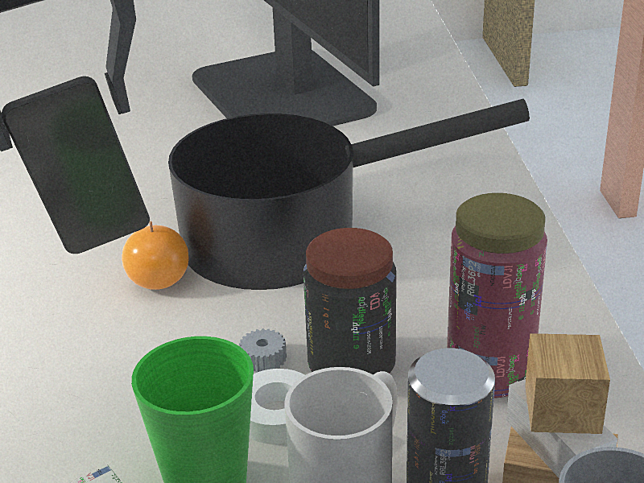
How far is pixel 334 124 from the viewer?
4.039 ft

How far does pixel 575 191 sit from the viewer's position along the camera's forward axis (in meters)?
2.668

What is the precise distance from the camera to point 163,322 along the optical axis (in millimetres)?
924

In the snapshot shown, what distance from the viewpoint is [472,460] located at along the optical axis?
65.8cm

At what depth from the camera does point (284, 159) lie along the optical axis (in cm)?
107.1

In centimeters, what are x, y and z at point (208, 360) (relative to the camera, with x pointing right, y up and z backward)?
(-8.0, -8.3, -74.3)

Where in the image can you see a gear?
[265, 348]

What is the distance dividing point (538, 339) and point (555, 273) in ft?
0.909

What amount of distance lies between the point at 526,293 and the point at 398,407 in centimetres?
13.7

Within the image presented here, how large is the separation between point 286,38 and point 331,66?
108mm

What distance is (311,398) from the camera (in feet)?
2.324

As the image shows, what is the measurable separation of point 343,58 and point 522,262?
42.2 centimetres

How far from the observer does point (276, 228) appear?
3.035 ft

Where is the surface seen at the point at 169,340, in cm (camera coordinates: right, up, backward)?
(-13.0, -8.4, -90.3)

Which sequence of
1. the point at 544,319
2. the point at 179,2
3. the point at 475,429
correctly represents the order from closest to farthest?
the point at 475,429
the point at 544,319
the point at 179,2

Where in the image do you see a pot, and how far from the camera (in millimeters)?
(282,168), 1077 millimeters

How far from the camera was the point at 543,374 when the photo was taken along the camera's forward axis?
26.45 inches

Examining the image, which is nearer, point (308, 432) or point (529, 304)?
point (308, 432)

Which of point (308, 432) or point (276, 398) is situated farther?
point (276, 398)
